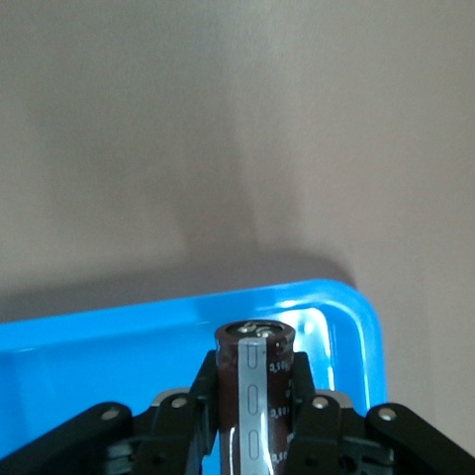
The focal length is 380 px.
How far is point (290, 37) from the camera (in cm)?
22.0
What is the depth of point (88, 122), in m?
0.21
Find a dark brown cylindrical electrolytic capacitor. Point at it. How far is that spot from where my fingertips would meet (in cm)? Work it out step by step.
Where the fingertips would meet: at (257, 386), depth ≈ 16.4 cm
Dark brown cylindrical electrolytic capacitor: at (254, 351), depth ≈ 12.5 cm
Ahead = object depth − fingertip depth = 12.5 − 16.4 = -3.9 cm
Right of the fingertips ≈ 0.2 cm
Down from the fingertips ≈ -2.6 cm
Total distance = √(ahead² + right² + down²) = √((-3.9)² + 0.2² + (-2.6)²) = 4.7 cm
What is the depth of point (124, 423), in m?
0.11
